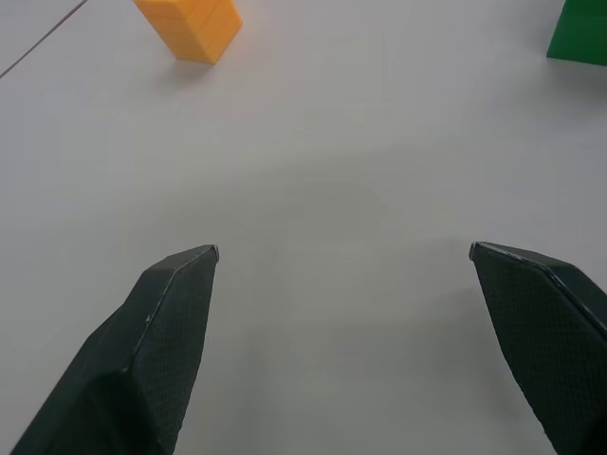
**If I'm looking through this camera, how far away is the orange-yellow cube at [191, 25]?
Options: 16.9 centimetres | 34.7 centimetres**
16.9 centimetres

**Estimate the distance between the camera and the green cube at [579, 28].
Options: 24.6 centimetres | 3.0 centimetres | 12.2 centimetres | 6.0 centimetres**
12.2 centimetres

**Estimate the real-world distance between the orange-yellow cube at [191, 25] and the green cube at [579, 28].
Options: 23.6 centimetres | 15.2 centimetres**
15.2 centimetres

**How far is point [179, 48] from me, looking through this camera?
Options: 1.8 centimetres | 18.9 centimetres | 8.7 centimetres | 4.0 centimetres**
18.9 centimetres

